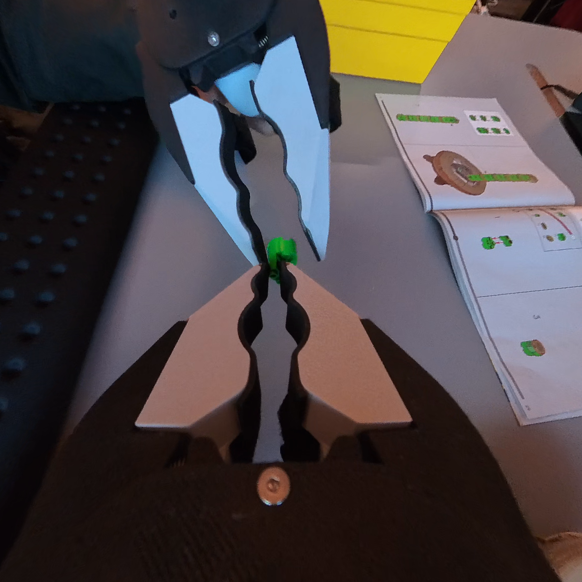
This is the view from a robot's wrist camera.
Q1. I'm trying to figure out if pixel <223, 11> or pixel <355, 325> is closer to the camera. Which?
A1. pixel <355, 325>

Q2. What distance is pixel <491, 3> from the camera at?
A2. 2418 millimetres

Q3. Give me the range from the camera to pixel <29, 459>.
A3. 143 millimetres

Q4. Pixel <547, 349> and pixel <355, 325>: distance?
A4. 237 millimetres

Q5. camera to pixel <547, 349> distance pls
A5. 237 millimetres

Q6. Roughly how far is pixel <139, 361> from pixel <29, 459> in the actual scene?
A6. 135 millimetres

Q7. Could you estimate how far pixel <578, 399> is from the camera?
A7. 223 millimetres

